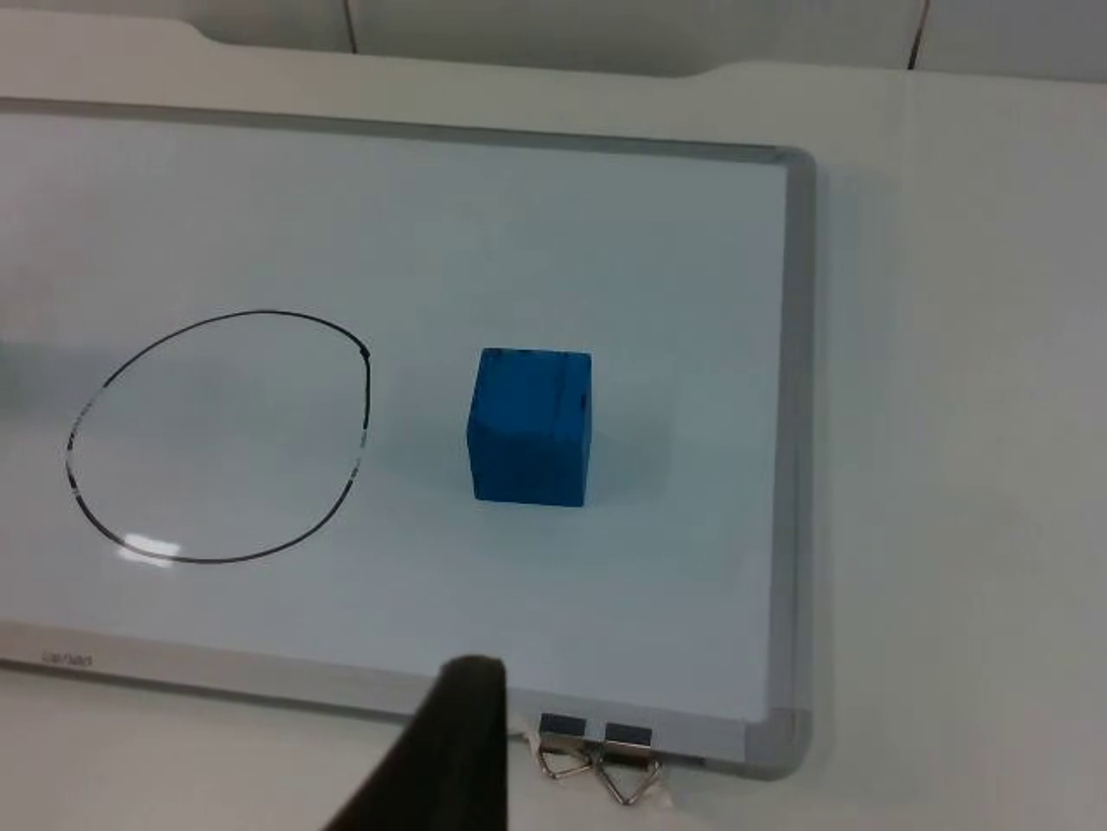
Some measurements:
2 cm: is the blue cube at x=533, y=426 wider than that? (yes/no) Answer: yes
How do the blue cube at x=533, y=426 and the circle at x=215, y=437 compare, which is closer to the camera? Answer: The blue cube sits closer.
